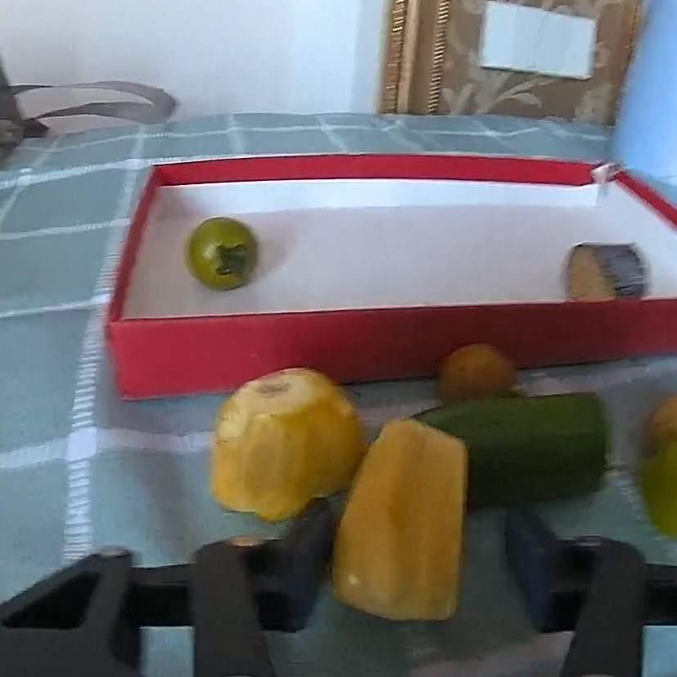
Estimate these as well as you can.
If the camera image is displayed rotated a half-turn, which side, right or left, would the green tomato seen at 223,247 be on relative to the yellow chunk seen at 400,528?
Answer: right
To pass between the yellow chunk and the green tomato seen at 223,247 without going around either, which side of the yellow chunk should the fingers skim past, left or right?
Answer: left
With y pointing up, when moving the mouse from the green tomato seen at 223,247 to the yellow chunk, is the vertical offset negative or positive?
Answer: negative
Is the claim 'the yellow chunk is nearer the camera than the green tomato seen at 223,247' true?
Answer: yes
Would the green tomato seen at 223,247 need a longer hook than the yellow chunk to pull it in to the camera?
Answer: yes
